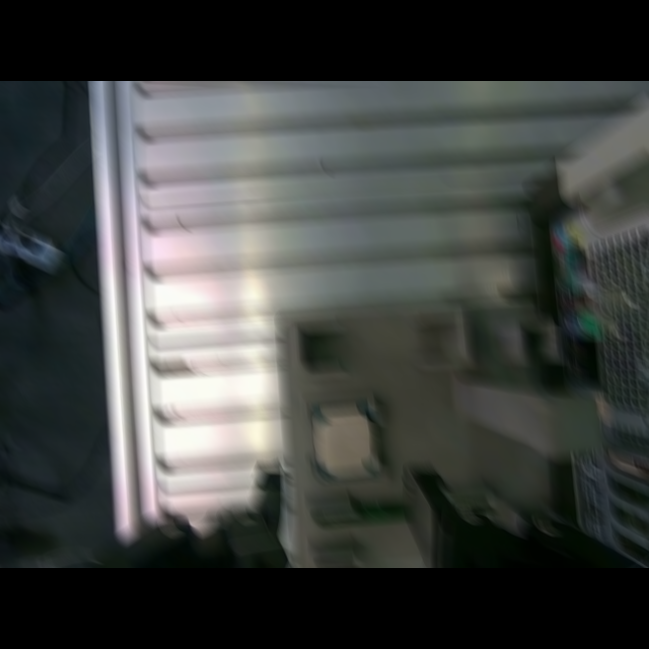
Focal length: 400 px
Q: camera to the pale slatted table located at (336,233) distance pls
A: About 338 mm.
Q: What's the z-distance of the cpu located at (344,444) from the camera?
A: About 310 mm.
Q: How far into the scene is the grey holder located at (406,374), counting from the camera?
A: About 329 mm.
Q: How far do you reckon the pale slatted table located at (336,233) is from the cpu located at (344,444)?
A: About 172 mm.
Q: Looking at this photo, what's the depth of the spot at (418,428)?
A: About 327 mm.
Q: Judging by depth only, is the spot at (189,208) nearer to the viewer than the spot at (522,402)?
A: No.
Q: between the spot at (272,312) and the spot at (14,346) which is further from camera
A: The spot at (14,346).
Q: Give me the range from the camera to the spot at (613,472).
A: About 303 mm.
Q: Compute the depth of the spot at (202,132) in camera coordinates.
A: About 341 mm.
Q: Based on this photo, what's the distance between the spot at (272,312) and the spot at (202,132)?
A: About 167 mm.
